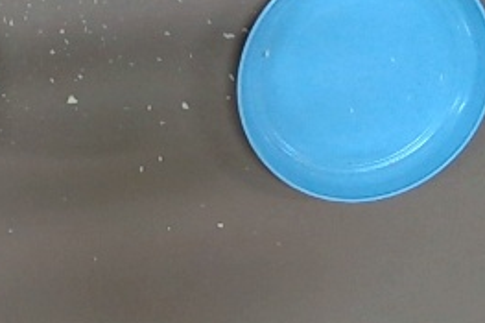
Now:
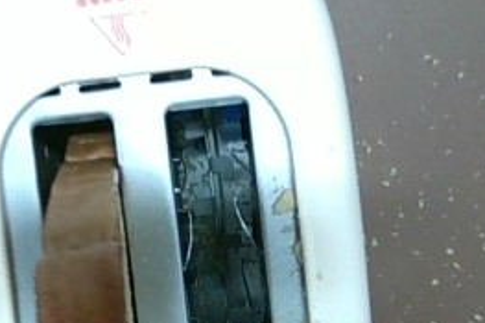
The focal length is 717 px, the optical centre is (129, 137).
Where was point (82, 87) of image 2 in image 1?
out of view
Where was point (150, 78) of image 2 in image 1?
out of view
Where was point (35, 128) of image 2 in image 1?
out of view
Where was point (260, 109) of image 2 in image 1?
out of view
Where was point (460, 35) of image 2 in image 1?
out of view
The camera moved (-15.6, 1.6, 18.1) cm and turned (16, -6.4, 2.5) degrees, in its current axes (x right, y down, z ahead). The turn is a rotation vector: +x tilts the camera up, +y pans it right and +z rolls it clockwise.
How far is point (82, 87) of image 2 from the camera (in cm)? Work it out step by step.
Match in image 1: out of view, so can't triangulate
Estimated depth: about 22.2 cm
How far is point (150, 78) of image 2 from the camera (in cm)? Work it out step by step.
Match in image 1: out of view, so can't triangulate
Estimated depth: about 22.0 cm
